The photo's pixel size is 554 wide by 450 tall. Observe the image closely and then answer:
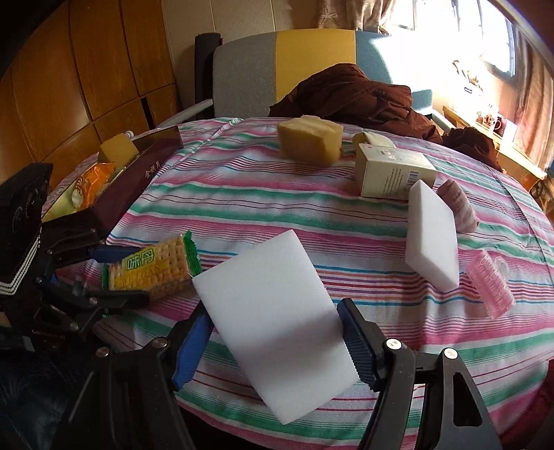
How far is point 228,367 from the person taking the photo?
125 millimetres

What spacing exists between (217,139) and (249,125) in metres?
0.093

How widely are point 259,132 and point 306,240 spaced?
299mm

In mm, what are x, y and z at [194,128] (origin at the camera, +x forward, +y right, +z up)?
(446, -204, 285)

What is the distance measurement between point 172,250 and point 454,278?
0.244 m

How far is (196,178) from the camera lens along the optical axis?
28.2cm

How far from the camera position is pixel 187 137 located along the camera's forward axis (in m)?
0.423

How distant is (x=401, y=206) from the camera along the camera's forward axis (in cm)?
22.3

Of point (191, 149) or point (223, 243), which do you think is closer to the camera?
point (223, 243)

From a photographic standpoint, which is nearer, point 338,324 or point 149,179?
point 338,324

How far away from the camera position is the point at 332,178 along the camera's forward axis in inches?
10.53

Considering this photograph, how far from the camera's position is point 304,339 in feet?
0.326

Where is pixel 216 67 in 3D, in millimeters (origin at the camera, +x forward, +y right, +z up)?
(831, -322, 958)

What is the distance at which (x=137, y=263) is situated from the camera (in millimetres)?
163

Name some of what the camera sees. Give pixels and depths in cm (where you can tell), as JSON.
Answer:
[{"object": "brown jacket", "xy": [346, 93], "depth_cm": 34.0}, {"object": "white foam sponge", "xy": [277, 322], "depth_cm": 10.1}, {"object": "rolled pink cloth", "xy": [457, 204], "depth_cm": 17.0}, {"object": "pink hair roller", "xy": [490, 284]}, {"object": "dark red box", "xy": [139, 173], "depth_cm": 26.4}, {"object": "yellow sponge", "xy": [310, 140], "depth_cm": 26.2}]

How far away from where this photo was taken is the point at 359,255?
179mm

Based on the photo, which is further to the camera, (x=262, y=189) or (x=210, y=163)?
(x=210, y=163)

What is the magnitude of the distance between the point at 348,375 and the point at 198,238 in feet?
0.584
